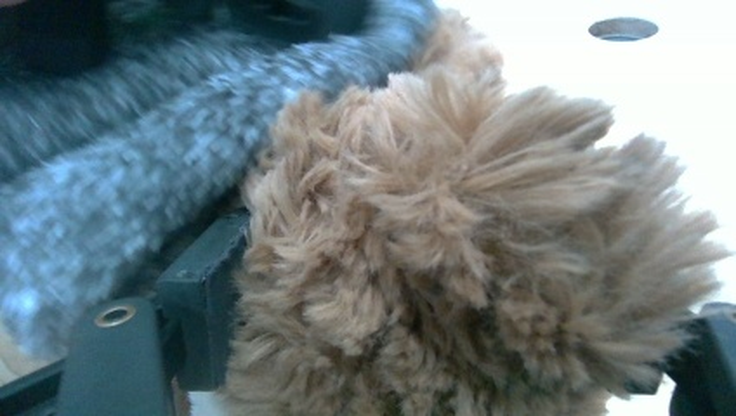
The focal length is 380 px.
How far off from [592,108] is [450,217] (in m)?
0.036

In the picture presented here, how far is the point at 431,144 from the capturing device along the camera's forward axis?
0.076 metres

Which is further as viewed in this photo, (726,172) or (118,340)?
(726,172)

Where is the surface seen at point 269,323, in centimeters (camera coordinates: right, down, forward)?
(-2.1, 2.5, 8.0)

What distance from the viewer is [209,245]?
8.2 centimetres

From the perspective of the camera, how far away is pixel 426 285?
0.071 metres

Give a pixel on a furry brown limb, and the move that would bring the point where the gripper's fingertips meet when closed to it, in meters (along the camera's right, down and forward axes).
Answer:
(469,200), offset (0.010, -0.008, -0.042)

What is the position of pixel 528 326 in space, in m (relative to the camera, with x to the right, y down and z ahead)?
(0.028, 0.021, 0.066)

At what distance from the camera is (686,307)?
0.218 feet

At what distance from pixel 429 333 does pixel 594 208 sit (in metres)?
0.038

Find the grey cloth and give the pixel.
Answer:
[111, 174]

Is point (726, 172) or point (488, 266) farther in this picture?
point (726, 172)

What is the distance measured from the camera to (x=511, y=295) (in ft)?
0.221

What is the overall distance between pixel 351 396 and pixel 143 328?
0.136ft

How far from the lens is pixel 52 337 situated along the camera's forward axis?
0.253 feet

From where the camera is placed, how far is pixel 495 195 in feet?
0.229

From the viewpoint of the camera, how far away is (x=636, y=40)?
0.979 feet

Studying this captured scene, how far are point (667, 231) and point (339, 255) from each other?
2.40 inches
